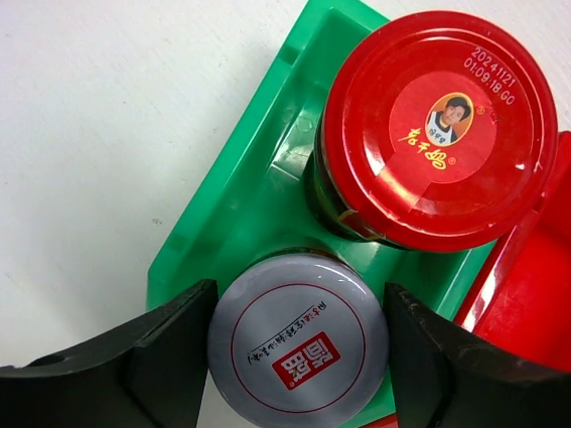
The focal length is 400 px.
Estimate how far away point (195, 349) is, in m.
0.119
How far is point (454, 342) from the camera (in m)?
0.087
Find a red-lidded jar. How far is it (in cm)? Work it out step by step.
Location: (433, 158)
Edge pixels: (327, 103), (551, 165)
Size in pixels = √((551 − 327)² + (165 − 103)²) = 232 px
Physical size ≈ 6.3 cm
Depth = focal length × physical size ÷ size in pixels = 400 × 6.3 ÷ 232 = 10.9 cm
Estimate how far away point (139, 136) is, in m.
0.232
